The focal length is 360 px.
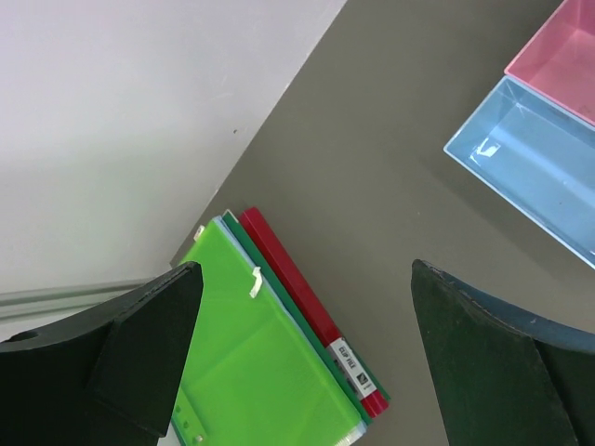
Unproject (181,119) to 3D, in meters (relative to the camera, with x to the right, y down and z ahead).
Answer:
(-0.151, -0.130, 0.452)

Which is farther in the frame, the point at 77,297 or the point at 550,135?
the point at 77,297

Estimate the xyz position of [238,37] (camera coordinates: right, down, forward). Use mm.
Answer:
(-73, -213, 413)

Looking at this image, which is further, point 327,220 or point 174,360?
point 327,220

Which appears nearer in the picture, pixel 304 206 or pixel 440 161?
pixel 440 161

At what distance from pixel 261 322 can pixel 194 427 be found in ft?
0.60

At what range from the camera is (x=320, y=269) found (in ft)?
1.56

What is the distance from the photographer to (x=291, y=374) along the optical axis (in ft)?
1.39

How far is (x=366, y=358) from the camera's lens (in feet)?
1.42

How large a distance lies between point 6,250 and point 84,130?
0.641ft

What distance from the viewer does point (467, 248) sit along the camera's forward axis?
37.0 cm

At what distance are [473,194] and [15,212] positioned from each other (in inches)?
19.99

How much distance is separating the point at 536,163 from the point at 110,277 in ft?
2.02

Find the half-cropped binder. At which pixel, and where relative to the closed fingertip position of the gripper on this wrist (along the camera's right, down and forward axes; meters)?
(270, 373), offset (-0.040, 0.162, 0.289)

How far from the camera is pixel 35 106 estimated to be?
34.5 cm

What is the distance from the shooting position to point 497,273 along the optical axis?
353 mm

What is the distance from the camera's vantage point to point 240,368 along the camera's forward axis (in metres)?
0.46

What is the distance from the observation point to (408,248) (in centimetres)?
40.6
